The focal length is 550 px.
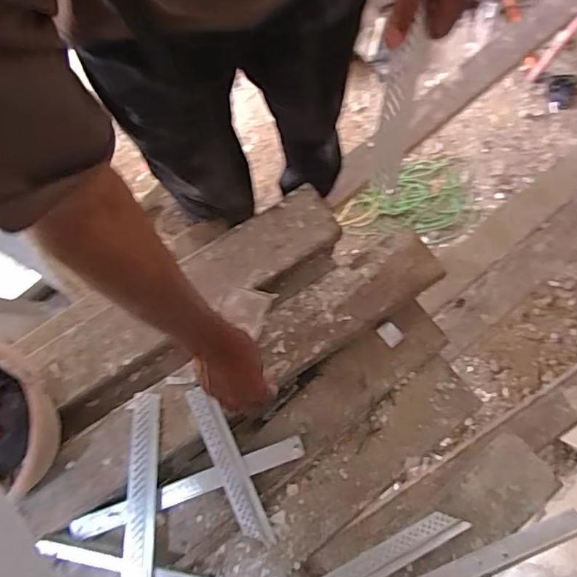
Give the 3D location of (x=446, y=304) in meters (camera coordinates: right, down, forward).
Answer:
(0.372, 0.037, 1.296)

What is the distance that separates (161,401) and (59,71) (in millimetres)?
580

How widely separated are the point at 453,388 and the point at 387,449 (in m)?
0.136

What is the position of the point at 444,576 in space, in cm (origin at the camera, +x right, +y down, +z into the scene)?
(21.1, 38.9, 75.1)

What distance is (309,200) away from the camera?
0.863 m

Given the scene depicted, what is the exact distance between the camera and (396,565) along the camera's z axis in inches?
30.19

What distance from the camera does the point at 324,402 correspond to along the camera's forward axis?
32.94 inches

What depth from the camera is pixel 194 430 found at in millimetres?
783

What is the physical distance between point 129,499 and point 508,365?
2282mm

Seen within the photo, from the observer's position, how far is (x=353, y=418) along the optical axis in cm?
83.0

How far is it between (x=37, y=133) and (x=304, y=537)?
0.685 meters

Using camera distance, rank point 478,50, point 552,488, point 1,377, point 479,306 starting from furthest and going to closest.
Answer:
1. point 478,50
2. point 479,306
3. point 552,488
4. point 1,377

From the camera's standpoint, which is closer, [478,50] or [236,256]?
[236,256]

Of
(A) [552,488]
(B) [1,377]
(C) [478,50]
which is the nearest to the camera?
(B) [1,377]

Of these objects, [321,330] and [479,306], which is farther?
[479,306]

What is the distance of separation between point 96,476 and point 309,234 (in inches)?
18.29

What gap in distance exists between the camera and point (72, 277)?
3.429 feet

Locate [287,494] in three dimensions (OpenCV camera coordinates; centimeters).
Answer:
(-0.2, 29.9, 80.2)

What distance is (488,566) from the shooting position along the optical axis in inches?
29.10

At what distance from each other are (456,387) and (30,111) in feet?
2.355

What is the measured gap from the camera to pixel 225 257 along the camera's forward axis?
2.795 feet

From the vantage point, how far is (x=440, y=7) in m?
0.498

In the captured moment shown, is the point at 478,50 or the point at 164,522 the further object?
the point at 478,50
